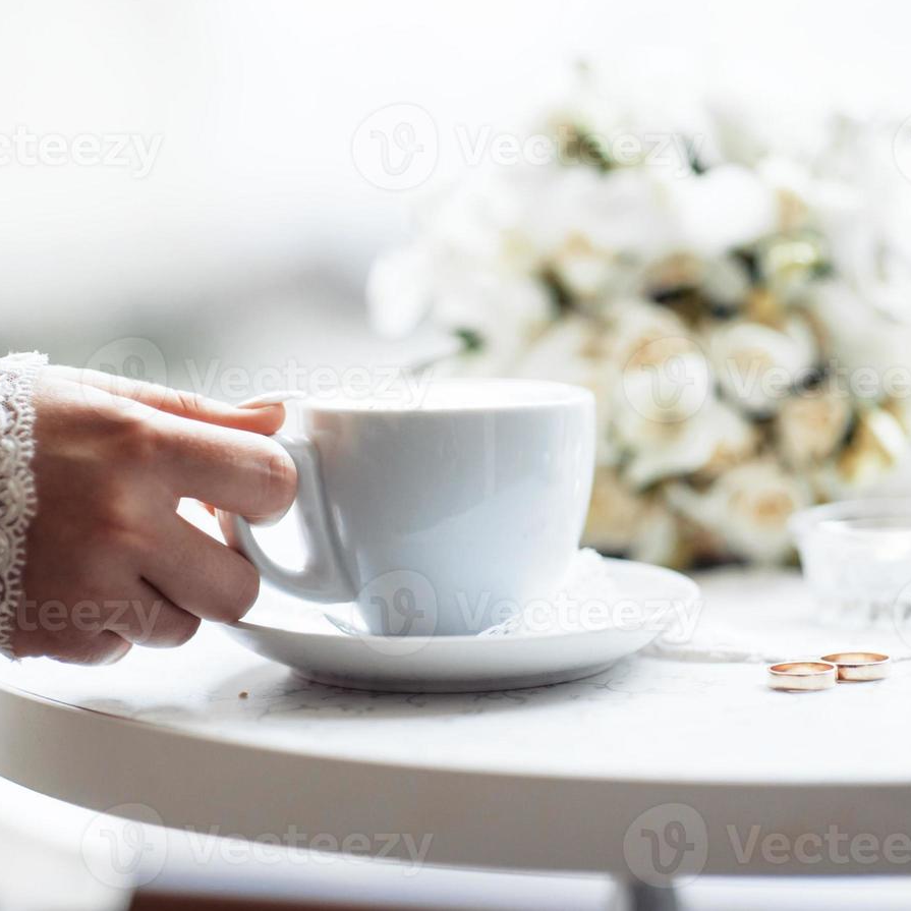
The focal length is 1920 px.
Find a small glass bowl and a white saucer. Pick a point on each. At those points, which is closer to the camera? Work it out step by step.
Small glass bowl: pixel (894, 558), depth ≈ 68.9 cm
White saucer: pixel (472, 656), depth ≈ 59.4 cm
Depths: 59.4 < 68.9
Closer: white saucer
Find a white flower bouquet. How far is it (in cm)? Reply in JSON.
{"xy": [734, 321], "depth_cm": 82.4}
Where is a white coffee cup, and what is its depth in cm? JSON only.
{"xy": [437, 502], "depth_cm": 61.7}
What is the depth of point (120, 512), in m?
0.594
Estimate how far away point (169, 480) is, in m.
0.596
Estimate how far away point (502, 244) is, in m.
0.838
